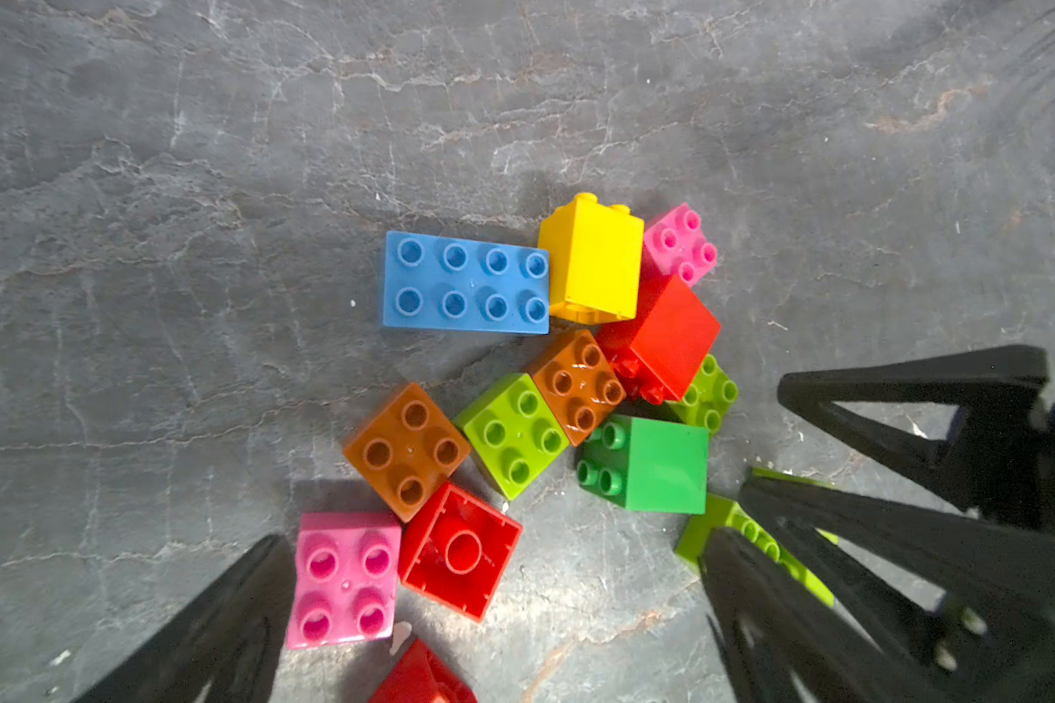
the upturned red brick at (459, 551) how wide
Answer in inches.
1.4 in
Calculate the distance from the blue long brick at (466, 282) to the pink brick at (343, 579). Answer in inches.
3.9 in
